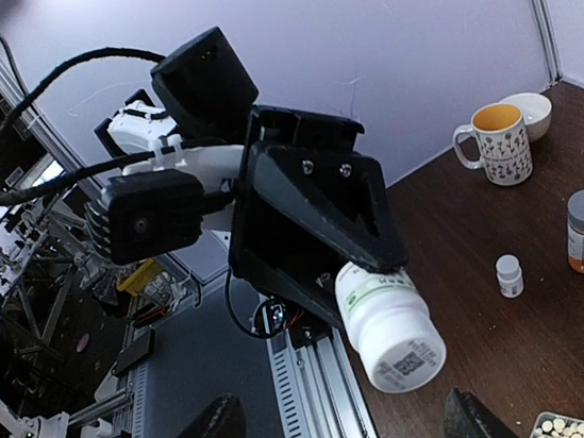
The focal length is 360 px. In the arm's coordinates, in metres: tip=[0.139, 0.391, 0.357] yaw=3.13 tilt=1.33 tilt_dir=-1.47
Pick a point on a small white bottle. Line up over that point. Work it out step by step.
Small white bottle: at (509, 272)
Going straight down, the gripper lands: below the picture
Offset right in the picture ≈ 0.094 m
Offset up in the picture ≈ 0.240 m
Picture right, in the arm's axes = (cos(yaw), sin(yaw)) = (cos(3.13), sin(3.13)) = (-1.000, 0.012)
Picture up, in the arm's axes = (-sin(yaw), cos(yaw)) = (-0.012, -1.000)
Move = offset right × picture right + offset up × picture up = 0.094 × (-1.000, 0.012) + 0.240 × (-0.012, -1.000) = (-0.097, -0.239) m
Target = tip + move = (0.139, 0.391) + (-0.097, -0.239) = (0.042, 0.152) m
Distance to move = √((-0.097)² + (-0.239)²) = 0.258 m
Lined up before the move (within 0.02 m)? 0.258 ≥ 0.02, so no
